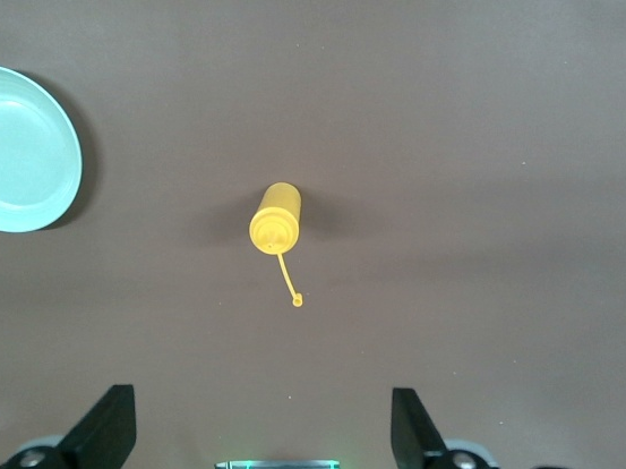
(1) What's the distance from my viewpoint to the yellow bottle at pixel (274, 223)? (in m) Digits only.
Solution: 0.411
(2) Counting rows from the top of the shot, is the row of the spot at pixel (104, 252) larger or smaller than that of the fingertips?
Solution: smaller
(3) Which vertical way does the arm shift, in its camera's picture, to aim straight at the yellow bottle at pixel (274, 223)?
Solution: up
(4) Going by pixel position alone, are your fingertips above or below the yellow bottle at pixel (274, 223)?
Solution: below
